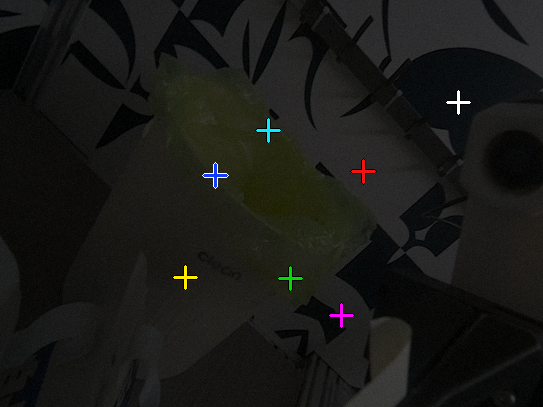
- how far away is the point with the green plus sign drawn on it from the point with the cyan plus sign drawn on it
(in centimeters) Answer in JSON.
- {"estimate_cm": 24.3}
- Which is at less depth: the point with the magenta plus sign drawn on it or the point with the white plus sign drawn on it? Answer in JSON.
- {"estimate": "point with the white plus sign drawn on it"}
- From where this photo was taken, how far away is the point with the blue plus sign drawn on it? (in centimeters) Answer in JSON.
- {"estimate_cm": 34.0}
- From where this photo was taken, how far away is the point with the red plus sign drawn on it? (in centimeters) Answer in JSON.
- {"estimate_cm": 63.9}
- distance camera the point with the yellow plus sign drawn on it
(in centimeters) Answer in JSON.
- {"estimate_cm": 39.0}
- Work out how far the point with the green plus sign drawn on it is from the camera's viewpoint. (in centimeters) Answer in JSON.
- {"estimate_cm": 37.7}
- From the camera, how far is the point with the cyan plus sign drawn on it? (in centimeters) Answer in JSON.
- {"estimate_cm": 55.0}
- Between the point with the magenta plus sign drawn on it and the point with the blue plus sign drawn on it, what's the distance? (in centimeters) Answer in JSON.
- {"estimate_cm": 49.0}
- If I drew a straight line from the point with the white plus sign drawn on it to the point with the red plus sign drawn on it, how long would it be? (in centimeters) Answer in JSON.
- {"estimate_cm": 17.5}
